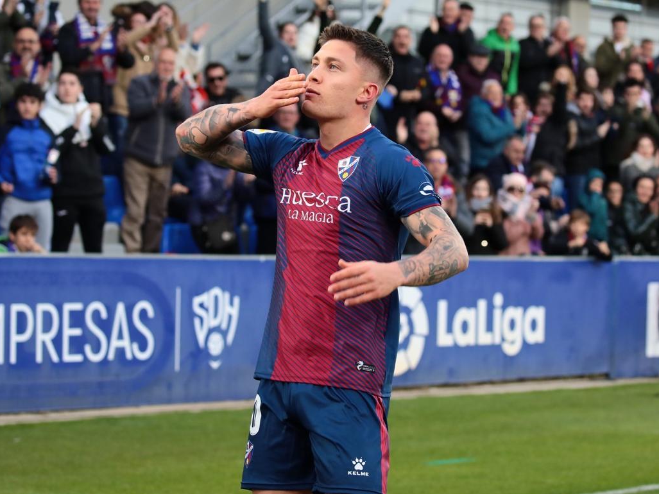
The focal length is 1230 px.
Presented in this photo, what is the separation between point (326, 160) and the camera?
4.66 meters

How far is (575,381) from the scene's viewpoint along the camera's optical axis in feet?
49.4

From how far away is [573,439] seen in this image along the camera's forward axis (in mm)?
10537

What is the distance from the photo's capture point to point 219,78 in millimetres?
13832

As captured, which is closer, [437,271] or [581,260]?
[437,271]

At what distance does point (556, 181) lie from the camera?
16.6 m

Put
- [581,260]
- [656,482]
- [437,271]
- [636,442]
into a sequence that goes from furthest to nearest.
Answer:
[581,260] > [636,442] > [656,482] > [437,271]

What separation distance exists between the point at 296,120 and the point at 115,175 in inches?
86.7

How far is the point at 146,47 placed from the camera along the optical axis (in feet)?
45.4

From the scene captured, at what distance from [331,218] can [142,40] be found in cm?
974

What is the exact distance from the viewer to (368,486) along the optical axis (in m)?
4.45

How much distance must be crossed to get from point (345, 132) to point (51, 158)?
7704 millimetres

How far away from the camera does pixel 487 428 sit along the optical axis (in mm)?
10996

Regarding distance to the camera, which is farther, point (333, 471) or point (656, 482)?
point (656, 482)

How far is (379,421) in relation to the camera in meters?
4.57

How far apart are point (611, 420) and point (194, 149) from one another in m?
7.86

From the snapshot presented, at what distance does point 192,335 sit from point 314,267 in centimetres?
726

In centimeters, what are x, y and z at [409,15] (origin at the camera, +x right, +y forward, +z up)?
(135, 2080, 393)

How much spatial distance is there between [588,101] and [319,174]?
1331 cm

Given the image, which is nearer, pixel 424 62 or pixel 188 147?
pixel 188 147

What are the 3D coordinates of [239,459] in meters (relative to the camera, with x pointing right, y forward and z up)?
(-0.67, 9.14, -1.58)

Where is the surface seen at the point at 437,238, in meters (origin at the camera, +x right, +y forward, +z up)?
(0.38, 4.31, 0.03)

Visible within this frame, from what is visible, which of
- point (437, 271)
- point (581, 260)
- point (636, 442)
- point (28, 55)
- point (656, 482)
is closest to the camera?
point (437, 271)
